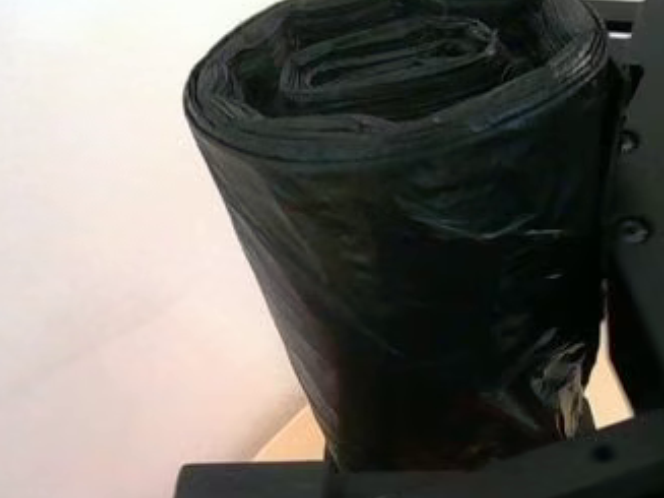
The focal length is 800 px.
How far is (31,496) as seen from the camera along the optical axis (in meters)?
0.276

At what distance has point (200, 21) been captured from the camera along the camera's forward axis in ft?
0.975

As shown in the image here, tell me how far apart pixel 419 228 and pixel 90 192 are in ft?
0.687

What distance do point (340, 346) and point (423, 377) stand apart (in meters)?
0.011

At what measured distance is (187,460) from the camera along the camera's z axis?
332 millimetres

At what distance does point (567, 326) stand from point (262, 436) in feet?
0.945

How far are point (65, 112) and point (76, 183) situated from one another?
22 mm

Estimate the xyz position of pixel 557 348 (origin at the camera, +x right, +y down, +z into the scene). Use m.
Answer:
(0.029, 0.013, 0.101)

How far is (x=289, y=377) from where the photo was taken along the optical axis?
1.249 feet

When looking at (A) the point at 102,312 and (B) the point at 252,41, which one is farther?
(A) the point at 102,312

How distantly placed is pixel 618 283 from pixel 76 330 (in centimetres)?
22.6

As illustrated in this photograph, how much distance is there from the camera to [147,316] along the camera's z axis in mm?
303

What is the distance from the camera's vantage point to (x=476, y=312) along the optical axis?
9.2 centimetres

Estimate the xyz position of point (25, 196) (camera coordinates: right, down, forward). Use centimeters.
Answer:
(-9.1, -1.5, 25.5)

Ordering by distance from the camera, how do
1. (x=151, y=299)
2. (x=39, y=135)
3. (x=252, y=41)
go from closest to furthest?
(x=252, y=41) → (x=39, y=135) → (x=151, y=299)

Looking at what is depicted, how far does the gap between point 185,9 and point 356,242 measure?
0.745ft

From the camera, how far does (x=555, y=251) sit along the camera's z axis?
0.092 metres

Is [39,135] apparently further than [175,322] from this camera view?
No

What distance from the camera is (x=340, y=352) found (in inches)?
3.87

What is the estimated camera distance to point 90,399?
0.288m

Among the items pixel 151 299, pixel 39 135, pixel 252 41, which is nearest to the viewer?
pixel 252 41

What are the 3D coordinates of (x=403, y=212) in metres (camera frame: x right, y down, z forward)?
(0.007, -0.004, 0.082)

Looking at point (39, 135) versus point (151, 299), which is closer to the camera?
point (39, 135)
